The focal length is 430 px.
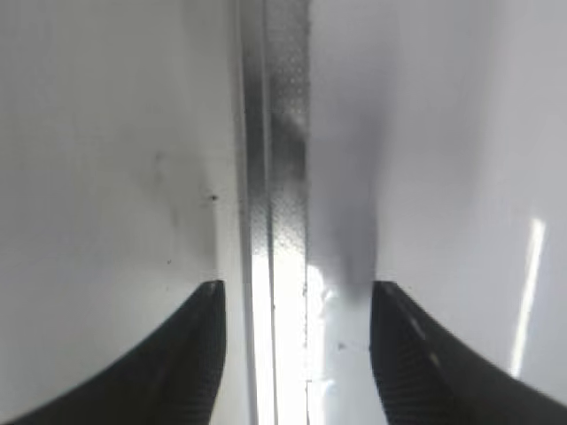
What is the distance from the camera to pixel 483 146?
0.130 meters

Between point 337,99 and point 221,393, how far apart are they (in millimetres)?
104

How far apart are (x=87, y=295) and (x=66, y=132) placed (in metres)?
0.049

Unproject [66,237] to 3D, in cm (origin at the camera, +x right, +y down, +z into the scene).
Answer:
(-6.2, 1.1, 12.6)

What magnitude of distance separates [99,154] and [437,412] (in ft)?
0.331

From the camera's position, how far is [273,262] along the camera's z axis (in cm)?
13.1

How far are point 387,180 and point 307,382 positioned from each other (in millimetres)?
75

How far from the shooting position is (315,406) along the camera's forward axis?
6.04 inches

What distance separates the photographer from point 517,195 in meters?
0.136

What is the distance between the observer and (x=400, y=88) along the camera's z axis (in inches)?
4.80

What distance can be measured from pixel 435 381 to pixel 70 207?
103 mm

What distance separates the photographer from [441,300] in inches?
5.69

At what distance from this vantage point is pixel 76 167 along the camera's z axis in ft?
0.395

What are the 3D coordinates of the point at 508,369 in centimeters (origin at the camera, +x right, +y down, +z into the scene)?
(8.0, 6.1, 15.7)

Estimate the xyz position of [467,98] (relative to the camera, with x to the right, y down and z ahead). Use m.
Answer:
(0.052, -0.028, 0.125)

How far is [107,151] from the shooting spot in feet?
0.393

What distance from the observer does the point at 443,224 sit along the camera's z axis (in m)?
0.136

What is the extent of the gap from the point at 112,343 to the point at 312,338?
64 millimetres
